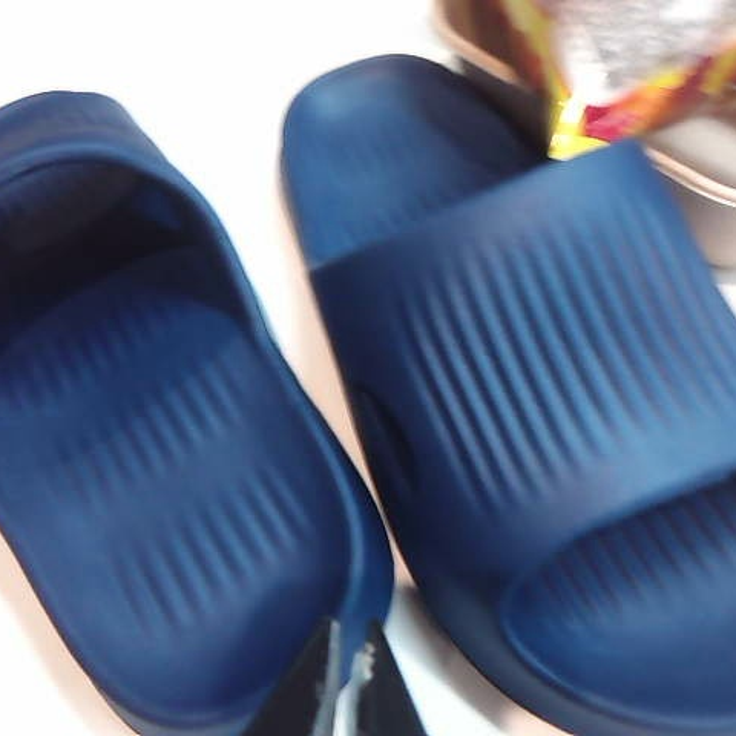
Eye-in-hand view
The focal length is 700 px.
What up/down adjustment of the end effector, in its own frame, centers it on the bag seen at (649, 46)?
The TCP, moving up or down in gripper coordinates to center on the bag seen at (649, 46), needs to go 6 centimetres up.
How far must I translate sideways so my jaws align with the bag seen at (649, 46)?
The left-right offset of the bag seen at (649, 46) with respect to the end effector is 7 centimetres to the right.
